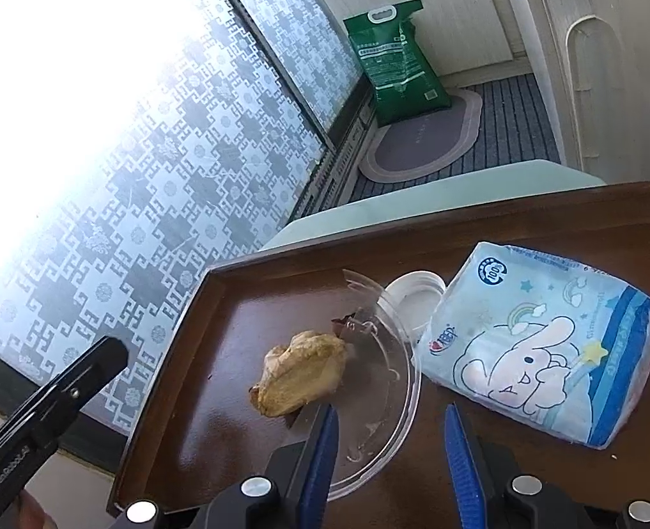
pixel [648, 384] camera range (cm): 9.0
pixel [518, 66] depth estimate (cm): 112.3
nearest to cam (pixel [479, 72]|pixel [606, 364]): pixel [606, 364]
proximity winner pixel [198, 173] vs pixel [458, 77]: pixel [198, 173]
depth reading for pixel [507, 455] (cm): 7.7
